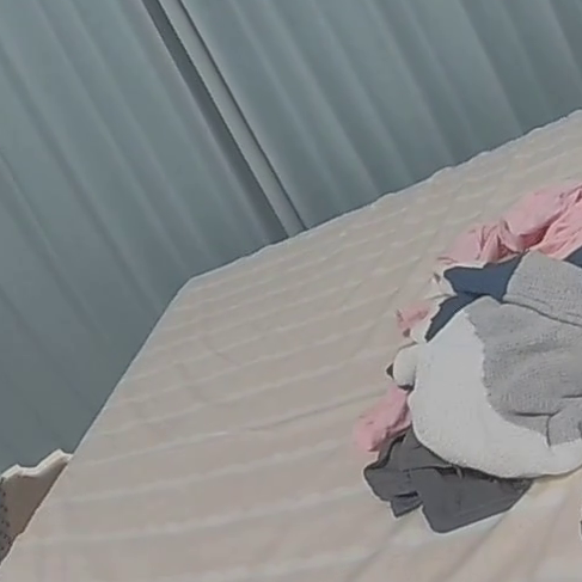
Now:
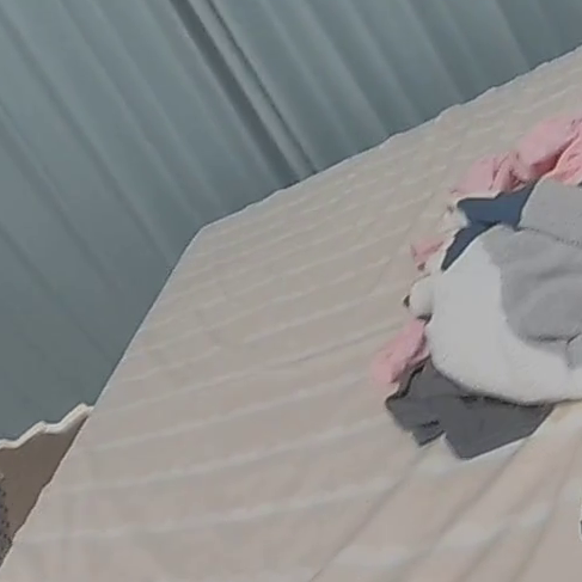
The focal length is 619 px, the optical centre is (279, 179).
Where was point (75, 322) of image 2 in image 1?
[58, 366]
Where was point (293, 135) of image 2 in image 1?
[285, 192]
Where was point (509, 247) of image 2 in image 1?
[494, 320]
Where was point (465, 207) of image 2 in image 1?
[452, 276]
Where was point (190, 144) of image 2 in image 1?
[182, 194]
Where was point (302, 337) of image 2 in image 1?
[284, 399]
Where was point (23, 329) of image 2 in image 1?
[5, 370]
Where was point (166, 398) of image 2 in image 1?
[145, 453]
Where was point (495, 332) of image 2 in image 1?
[476, 406]
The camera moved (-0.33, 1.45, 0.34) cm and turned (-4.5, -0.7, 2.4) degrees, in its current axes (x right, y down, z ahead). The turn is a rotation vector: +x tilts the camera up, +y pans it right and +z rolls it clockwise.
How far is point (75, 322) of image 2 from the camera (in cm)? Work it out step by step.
Same point in image 1: (58, 366)
Lens distortion: too large to triangulate
Depth by eye ≈ 182.5 cm
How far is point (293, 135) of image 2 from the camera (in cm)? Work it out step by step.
Same point in image 1: (285, 192)
Lens distortion: small
With the camera's turn undone = (285, 192) rotated by (4.5, 0.7, -2.4) degrees = (292, 143)
Disparity in y = 143 - 135 = 8 px, too small to triangulate
Depth by eye ≈ 151.4 cm
